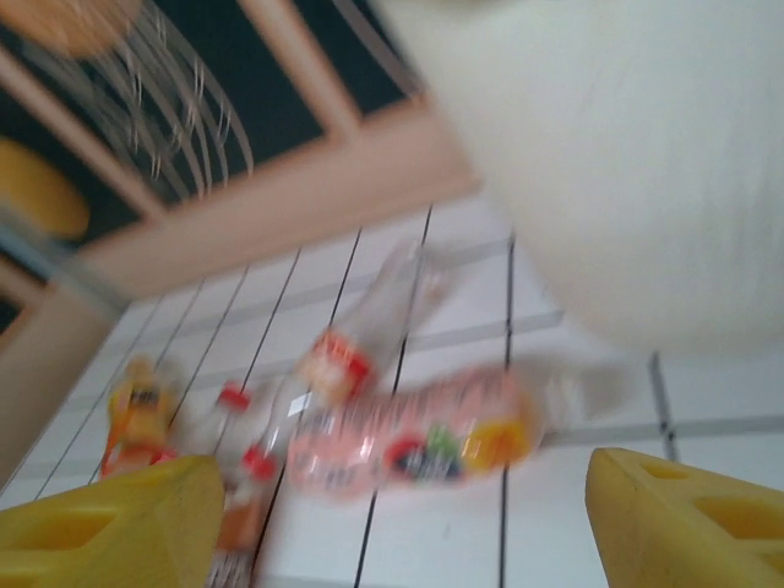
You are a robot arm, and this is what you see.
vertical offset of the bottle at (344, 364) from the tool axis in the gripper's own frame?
down by 14.8 centimetres
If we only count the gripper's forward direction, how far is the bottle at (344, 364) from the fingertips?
25.7 centimetres
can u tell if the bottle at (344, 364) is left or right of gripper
left
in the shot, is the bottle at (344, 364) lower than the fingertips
no
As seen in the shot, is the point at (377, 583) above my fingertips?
no
